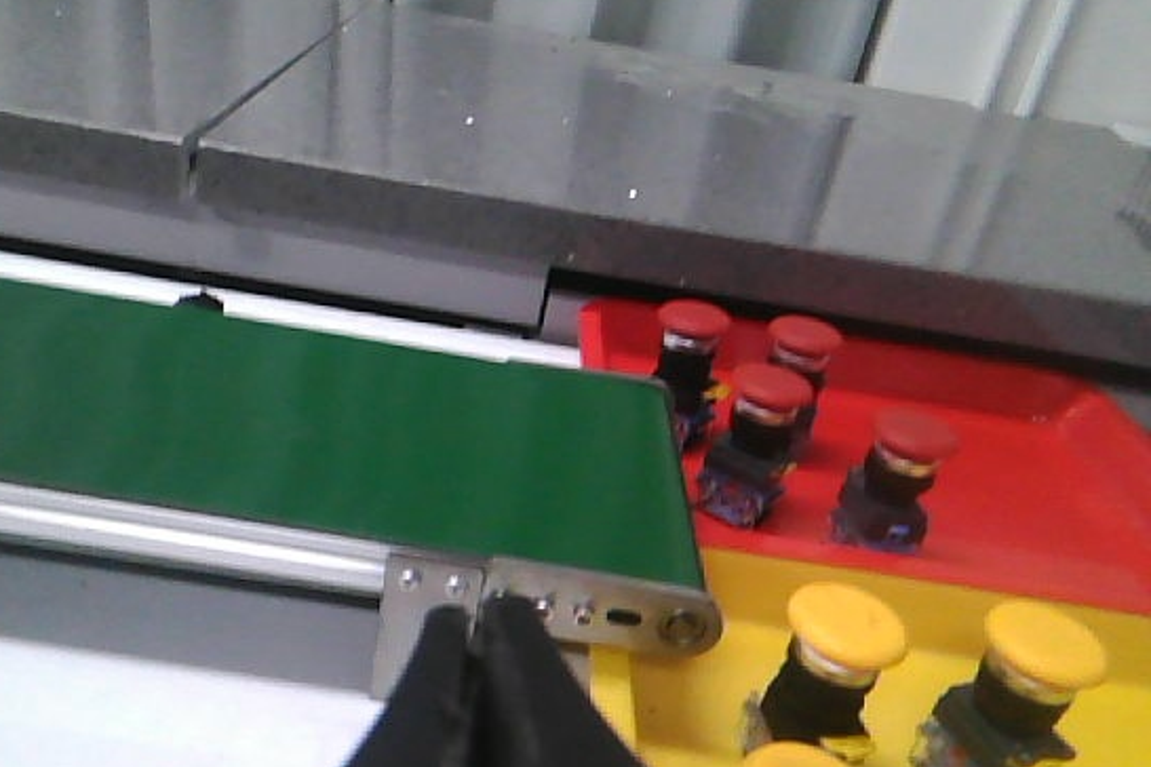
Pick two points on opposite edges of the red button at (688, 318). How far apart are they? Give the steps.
Actual span ≈ 3.6 cm
Endpoints: (658, 312), (728, 326)
Span in the image = sqrt((728 - 658)^2 + (326 - 312)^2) = 71 px
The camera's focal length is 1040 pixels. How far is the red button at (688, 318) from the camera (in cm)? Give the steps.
Depth = focal length * actual span / span in the image = 1040 * 3.6 / 71 = 52.7 cm
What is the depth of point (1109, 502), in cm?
57.6
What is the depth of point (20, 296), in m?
0.465
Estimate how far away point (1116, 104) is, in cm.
115.0
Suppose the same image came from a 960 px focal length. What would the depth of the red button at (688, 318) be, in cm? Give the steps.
Depth = focal length * actual span / span in the image = 960 * 3.6 / 71 = 48.7 cm
